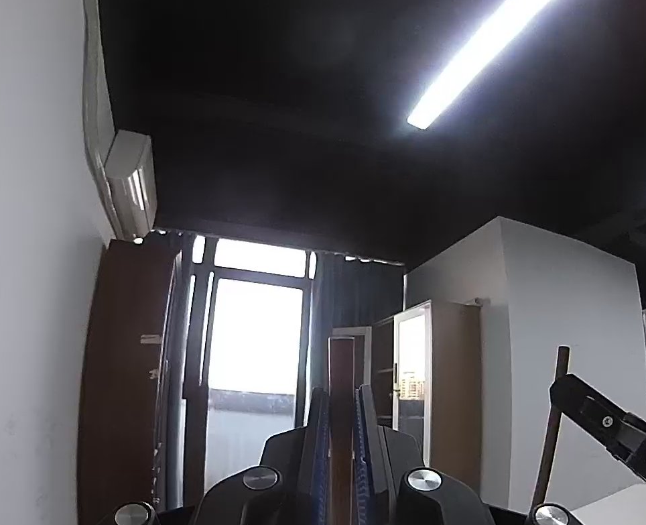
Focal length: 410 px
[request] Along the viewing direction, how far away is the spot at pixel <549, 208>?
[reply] Somewhere near 269.3cm.
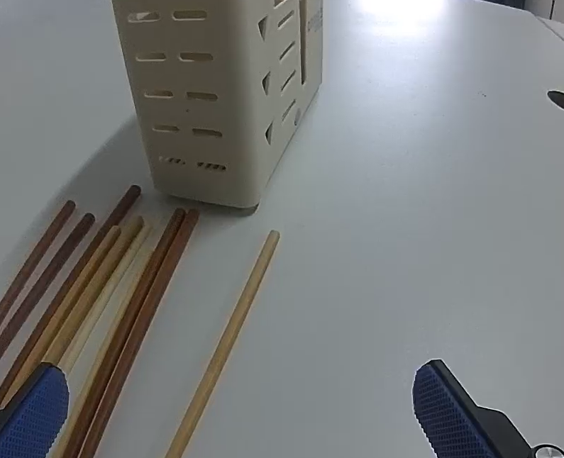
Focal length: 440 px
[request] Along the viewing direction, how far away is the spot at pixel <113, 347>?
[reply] Somewhere near 19.3cm.
